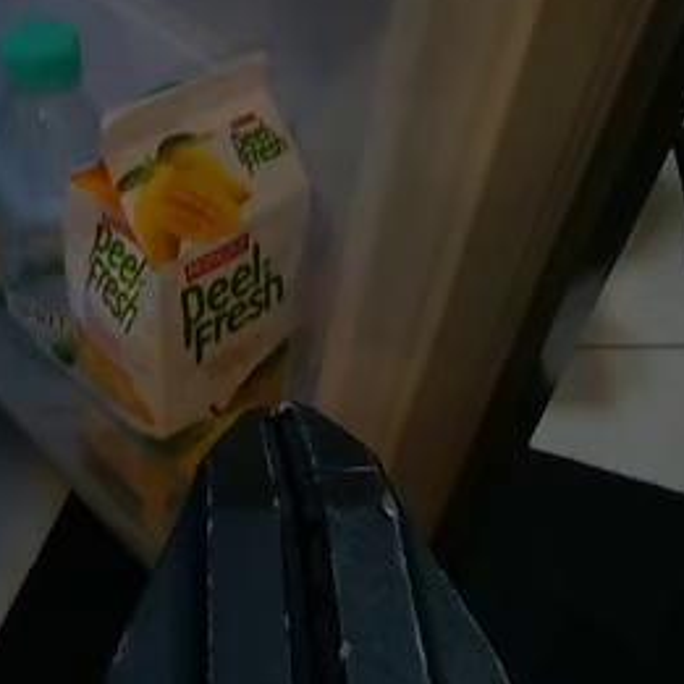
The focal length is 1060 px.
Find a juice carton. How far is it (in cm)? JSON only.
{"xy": [187, 218], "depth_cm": 32.4}
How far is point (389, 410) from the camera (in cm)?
38.3
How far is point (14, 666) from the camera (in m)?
0.770
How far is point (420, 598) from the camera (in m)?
0.077
